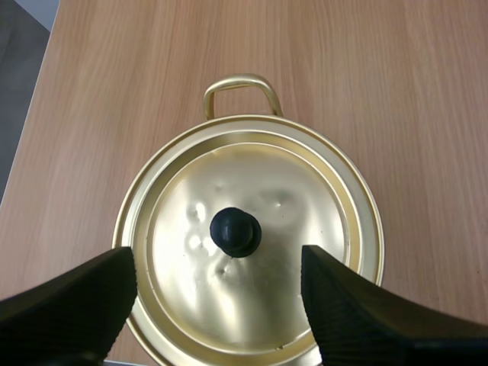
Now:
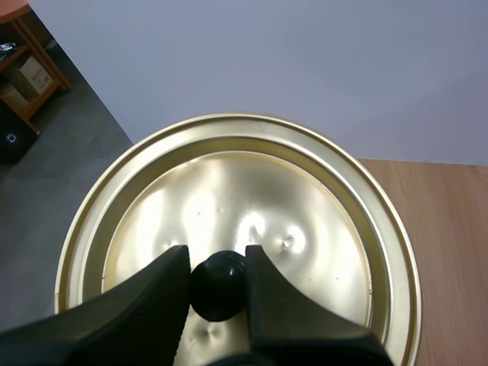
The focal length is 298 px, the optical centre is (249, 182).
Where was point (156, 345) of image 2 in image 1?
on the gripper
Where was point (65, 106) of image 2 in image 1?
out of view
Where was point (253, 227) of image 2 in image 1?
moved
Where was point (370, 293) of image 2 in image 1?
moved
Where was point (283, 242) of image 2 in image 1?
moved
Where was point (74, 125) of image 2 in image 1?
out of view
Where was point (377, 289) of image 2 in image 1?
moved
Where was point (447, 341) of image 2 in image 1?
out of view
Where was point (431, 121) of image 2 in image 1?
out of view
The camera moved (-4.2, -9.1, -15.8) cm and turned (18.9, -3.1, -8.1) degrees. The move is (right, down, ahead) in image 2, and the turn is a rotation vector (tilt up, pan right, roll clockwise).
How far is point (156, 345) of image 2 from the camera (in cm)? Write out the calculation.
In image 1: it moves with the camera, so can't triangulate
Depth by eye ≈ 8.5 cm
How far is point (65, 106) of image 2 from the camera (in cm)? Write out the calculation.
In image 1: out of view, so can't triangulate
Depth by eye ≈ 222.0 cm
